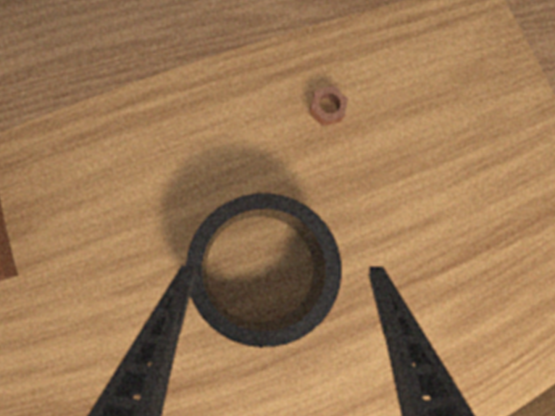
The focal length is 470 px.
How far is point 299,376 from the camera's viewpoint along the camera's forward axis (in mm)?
328

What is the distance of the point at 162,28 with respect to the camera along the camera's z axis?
35.0cm

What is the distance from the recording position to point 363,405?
0.330 meters

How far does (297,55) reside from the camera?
35.7 centimetres

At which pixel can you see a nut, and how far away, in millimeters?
(329, 95), 347 millimeters

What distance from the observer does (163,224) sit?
13.07 inches

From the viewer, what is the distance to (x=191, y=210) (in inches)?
13.19

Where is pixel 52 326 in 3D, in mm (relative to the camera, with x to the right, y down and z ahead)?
(-164, 91, 315)

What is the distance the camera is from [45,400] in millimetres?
307

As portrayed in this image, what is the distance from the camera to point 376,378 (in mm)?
333
